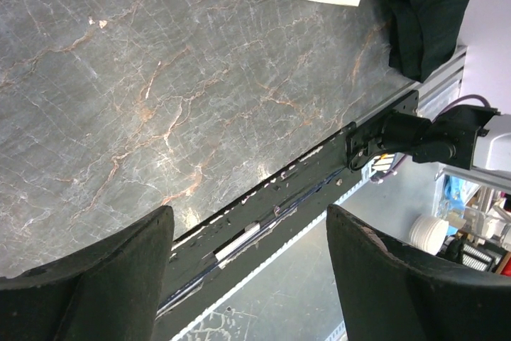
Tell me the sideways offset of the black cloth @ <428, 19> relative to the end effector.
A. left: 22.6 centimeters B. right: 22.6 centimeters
B
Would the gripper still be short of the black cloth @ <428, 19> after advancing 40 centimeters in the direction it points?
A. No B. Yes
A
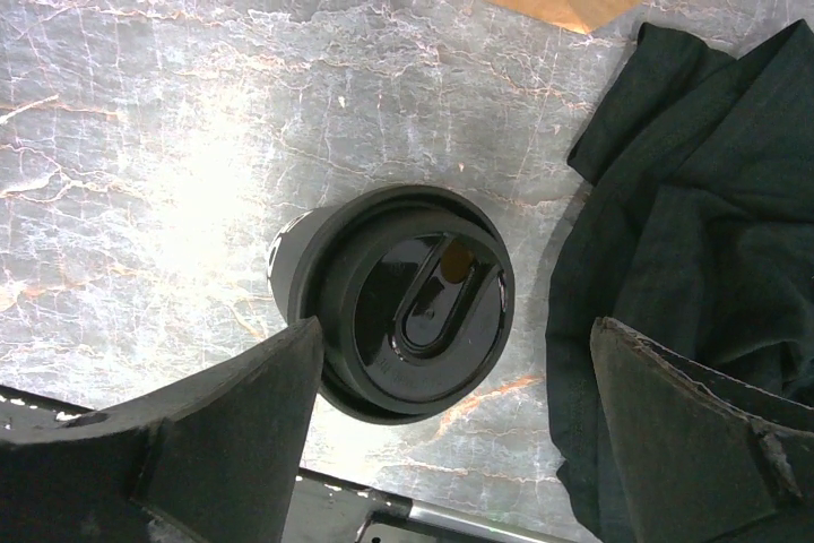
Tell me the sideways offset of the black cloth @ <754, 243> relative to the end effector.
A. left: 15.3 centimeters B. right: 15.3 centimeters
B
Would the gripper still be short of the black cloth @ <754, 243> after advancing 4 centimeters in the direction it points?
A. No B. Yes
B
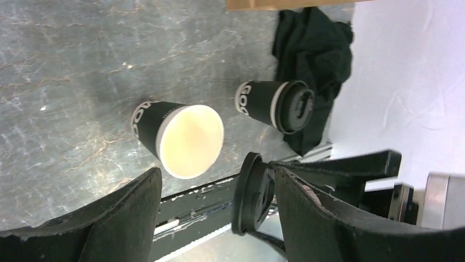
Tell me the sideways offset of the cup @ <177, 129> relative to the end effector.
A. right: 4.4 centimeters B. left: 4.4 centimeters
B
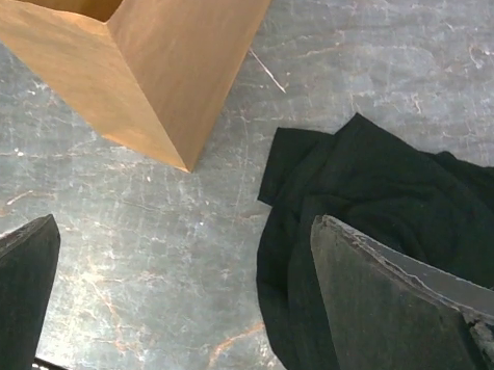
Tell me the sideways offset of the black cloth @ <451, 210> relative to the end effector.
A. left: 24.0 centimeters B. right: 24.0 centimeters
B
